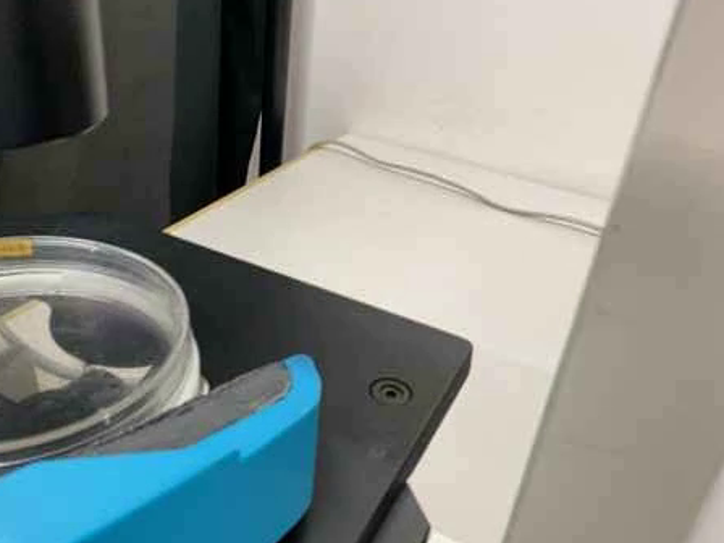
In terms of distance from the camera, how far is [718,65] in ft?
0.29

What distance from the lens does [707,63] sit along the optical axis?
0.293 feet

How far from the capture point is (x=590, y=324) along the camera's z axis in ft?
0.36

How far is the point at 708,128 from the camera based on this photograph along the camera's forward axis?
0.09 meters

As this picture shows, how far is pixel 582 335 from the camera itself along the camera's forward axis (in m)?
0.11

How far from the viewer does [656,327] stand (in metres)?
0.11

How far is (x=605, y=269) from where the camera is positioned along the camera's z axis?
0.348ft

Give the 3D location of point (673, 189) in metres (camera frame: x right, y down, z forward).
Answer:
(0.039, -0.010, 0.097)

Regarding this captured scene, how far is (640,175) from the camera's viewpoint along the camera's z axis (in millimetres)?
99

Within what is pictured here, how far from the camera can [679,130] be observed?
94 millimetres
